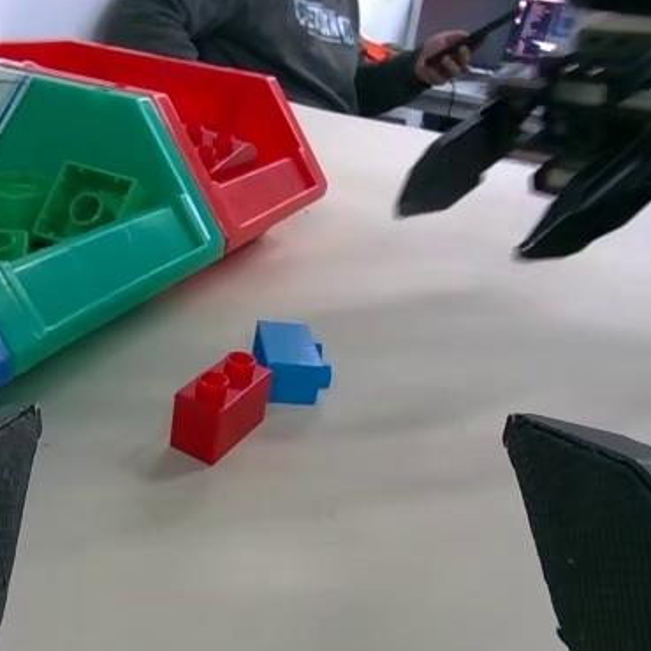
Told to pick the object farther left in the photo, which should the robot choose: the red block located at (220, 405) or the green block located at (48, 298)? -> the green block
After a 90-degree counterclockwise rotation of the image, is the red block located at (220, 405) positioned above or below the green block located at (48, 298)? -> above
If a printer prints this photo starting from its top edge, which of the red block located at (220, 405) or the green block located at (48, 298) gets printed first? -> the green block
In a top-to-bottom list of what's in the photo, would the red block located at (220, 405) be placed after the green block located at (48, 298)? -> yes
